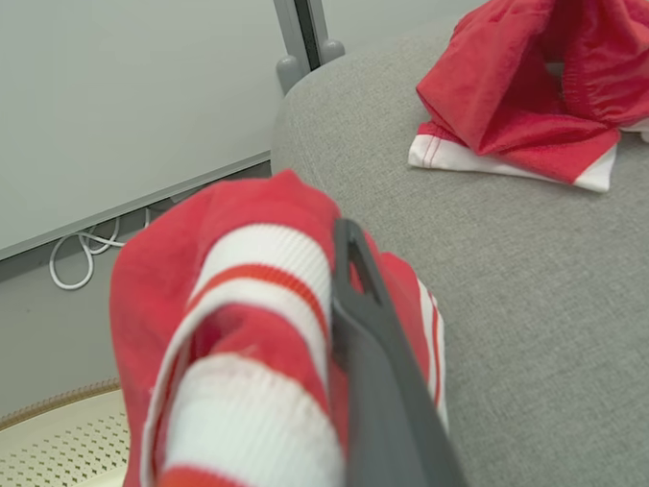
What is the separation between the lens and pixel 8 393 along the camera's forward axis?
0.716m

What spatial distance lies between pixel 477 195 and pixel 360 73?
0.208m

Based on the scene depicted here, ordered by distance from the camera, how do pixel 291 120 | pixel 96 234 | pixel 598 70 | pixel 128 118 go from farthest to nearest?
pixel 96 234
pixel 128 118
pixel 291 120
pixel 598 70

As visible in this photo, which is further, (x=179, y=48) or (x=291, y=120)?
(x=179, y=48)

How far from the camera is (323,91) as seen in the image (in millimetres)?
443

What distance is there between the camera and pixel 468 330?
0.238 metres

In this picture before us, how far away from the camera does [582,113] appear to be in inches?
10.26

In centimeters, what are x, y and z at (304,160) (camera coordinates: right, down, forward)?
(-1.7, -7.0, 39.5)

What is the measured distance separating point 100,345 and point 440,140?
0.644 meters

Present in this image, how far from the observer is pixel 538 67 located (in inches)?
10.07

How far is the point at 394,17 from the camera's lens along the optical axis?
76.5cm

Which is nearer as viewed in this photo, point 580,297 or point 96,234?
point 580,297

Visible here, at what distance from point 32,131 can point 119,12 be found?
23.1 cm

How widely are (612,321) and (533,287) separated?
1.48 inches

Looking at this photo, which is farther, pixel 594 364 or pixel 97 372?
pixel 97 372

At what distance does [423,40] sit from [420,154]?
7.73 inches

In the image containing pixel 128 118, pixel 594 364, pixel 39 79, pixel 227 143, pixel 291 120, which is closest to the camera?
pixel 594 364

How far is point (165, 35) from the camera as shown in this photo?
0.673 metres

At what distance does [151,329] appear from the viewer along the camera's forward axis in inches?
4.53

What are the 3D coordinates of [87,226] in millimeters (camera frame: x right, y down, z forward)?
(-427, -32, 850)

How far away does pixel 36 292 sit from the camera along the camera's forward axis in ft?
2.791

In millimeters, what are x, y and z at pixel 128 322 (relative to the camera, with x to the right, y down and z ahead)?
(-48, 19, 118)

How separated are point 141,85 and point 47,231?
327mm
